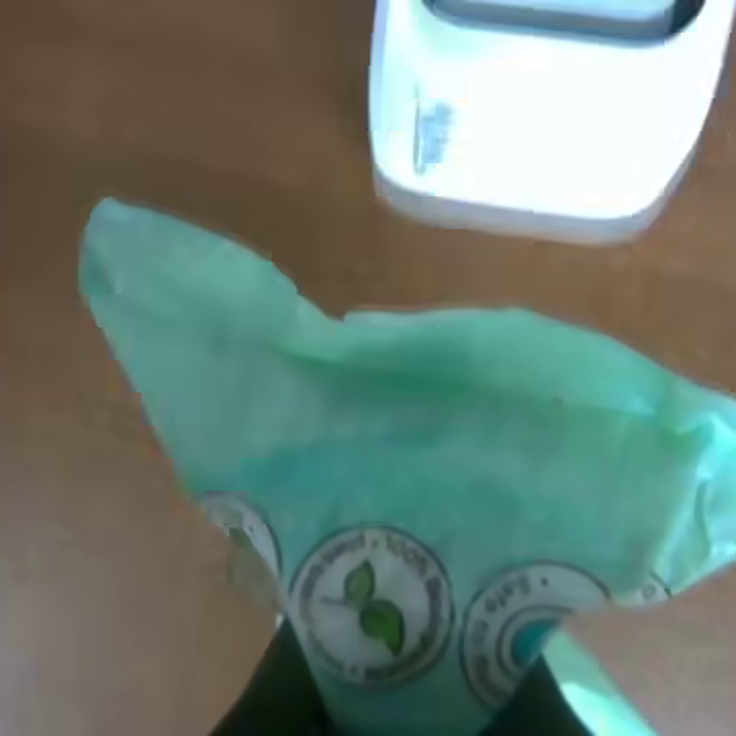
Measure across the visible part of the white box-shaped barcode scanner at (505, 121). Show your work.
Real size ≈ 9.0 cm
Edges: (369, 121), (704, 121)
Size in pixels = 704 - 369 = 335 px
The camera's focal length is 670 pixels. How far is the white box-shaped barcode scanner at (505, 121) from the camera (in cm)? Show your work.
Depth = focal length × real size / size in pixels = 670 × 9.0 / 335 = 18.0 cm
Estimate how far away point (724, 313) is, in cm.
22.2
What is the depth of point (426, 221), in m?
0.231
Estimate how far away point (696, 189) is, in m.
0.228
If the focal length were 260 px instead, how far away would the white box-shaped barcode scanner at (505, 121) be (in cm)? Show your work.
Depth = focal length × real size / size in pixels = 260 × 9.0 / 335 = 7.0 cm
